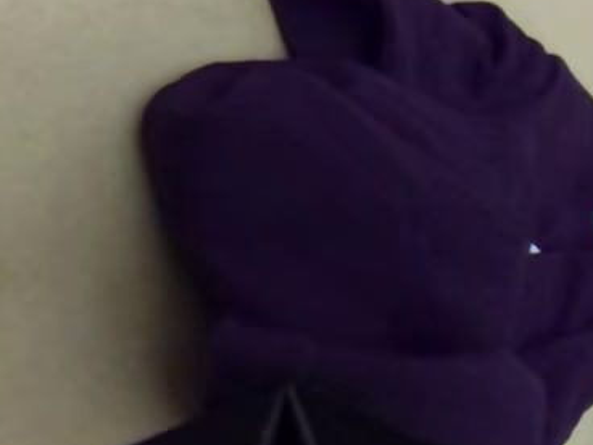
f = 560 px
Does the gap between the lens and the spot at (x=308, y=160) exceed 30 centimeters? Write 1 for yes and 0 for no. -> 0
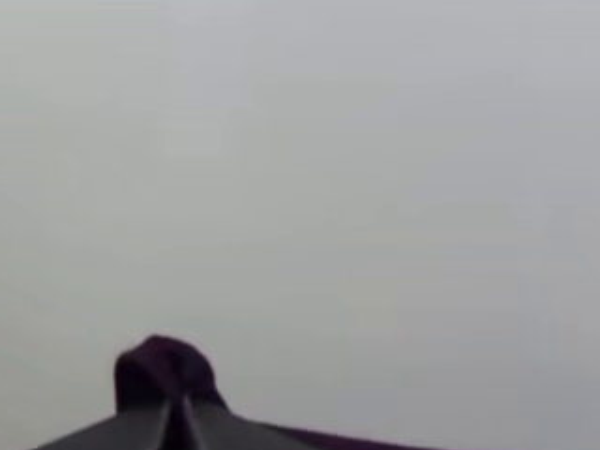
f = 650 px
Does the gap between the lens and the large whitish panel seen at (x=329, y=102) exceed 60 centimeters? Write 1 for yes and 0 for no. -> 0
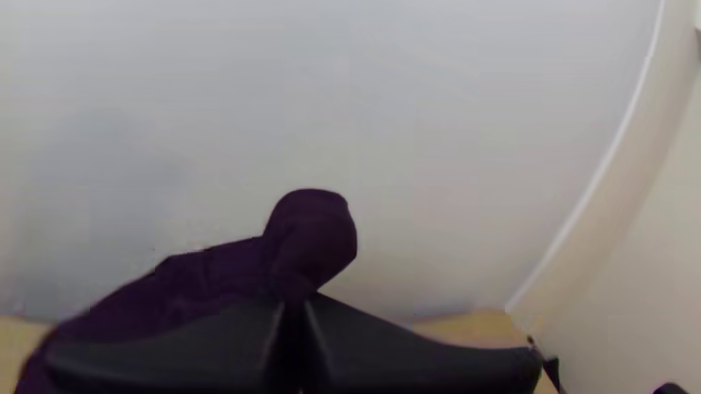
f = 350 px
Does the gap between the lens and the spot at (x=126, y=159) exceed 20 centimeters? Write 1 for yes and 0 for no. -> 1
